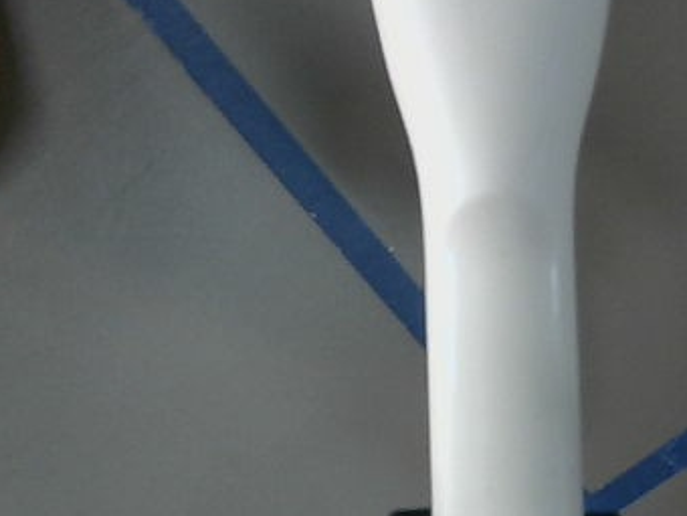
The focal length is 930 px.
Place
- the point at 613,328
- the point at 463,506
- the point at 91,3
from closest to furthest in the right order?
the point at 463,506
the point at 91,3
the point at 613,328

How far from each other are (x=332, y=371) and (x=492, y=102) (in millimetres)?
125

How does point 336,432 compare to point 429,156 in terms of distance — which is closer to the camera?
point 429,156

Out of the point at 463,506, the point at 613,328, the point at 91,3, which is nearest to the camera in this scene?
the point at 463,506

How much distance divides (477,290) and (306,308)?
10.9cm

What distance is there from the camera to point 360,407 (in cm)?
25.3

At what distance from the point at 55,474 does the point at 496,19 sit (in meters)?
0.184

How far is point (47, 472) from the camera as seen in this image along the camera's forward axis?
0.262 metres

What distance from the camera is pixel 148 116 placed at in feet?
0.753

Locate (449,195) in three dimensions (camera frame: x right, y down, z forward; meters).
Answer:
(0.016, -0.010, 0.143)

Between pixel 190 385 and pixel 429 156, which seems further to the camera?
pixel 190 385

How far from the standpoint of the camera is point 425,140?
14.7 cm

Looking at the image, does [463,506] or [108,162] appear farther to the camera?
[108,162]

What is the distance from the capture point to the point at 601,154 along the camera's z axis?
22.8 cm

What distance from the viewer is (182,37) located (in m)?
0.223

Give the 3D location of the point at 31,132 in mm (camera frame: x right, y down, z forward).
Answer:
(-74, -30, 232)

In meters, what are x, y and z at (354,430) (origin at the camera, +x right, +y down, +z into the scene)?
(0.003, 0.046, 0.255)

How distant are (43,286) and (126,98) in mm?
53

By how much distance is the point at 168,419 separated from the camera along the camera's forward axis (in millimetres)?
256

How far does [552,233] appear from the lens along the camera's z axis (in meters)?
0.141

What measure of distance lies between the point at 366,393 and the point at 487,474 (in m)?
0.114

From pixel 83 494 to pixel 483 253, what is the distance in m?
0.166

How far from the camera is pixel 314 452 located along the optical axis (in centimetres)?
25.7
